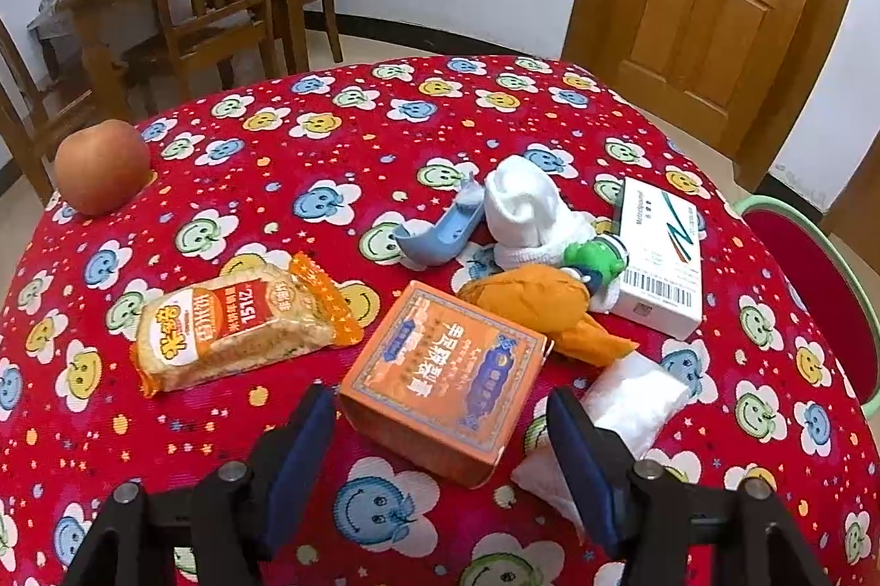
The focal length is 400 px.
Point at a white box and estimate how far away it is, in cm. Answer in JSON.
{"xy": [661, 259], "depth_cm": 17.6}
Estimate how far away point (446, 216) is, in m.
0.20
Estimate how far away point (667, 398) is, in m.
0.13
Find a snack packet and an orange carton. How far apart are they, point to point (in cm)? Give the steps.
Snack packet: pixel (236, 324), depth ~ 14.0 cm
Orange carton: pixel (444, 379), depth ~ 10.7 cm
Offset across the image ~ 8.2 cm
Depth offset = 14.0 - 10.7 = 3.3 cm
Straight-line distance = sqrt(offset across the image**2 + depth offset**2) = sqrt(8.2**2 + 3.3**2) = 8.8 cm
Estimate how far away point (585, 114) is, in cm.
30.1
